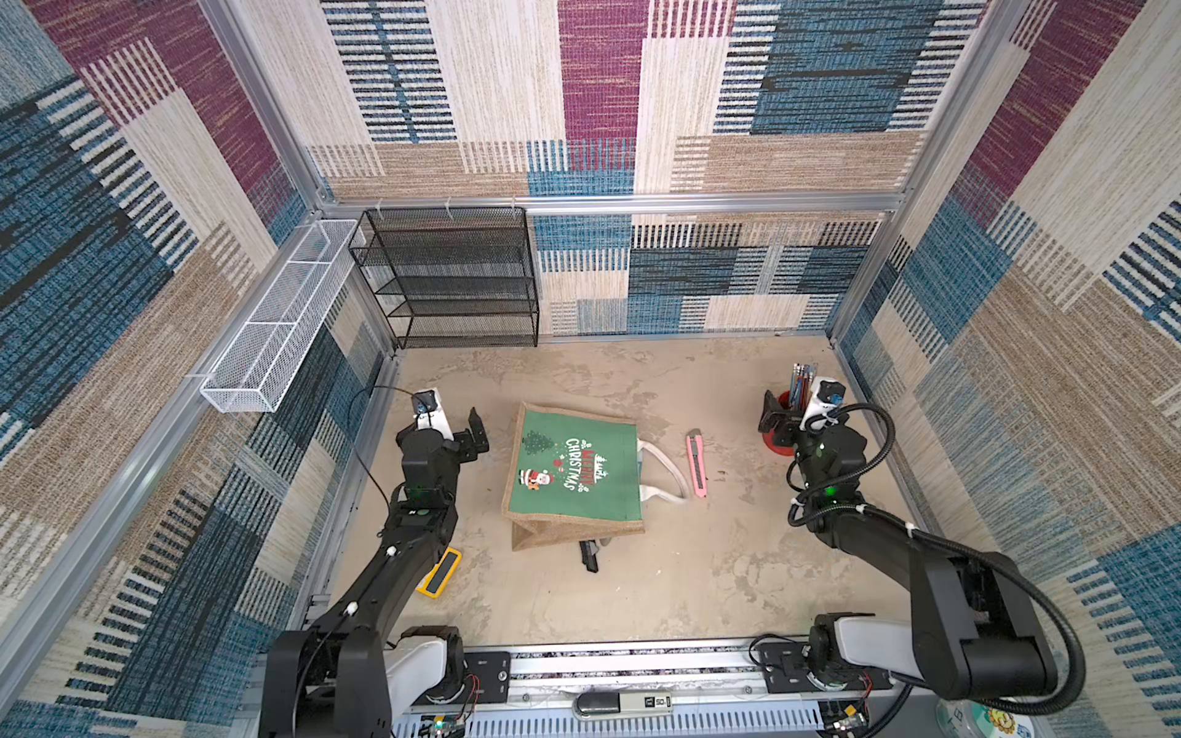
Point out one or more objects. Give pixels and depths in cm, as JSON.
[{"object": "black wire mesh shelf", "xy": [425, 275], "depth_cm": 113.0}]
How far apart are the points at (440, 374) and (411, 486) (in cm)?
56.3
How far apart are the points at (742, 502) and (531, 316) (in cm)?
59.0
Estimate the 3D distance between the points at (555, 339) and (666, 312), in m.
0.304
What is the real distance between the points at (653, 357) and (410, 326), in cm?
61.0
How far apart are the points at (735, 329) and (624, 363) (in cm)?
33.4
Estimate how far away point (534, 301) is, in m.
1.137
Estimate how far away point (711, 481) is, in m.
0.970
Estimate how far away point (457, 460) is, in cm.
74.9
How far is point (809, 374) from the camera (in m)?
0.943
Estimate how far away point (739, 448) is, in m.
1.026
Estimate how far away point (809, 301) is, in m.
1.199
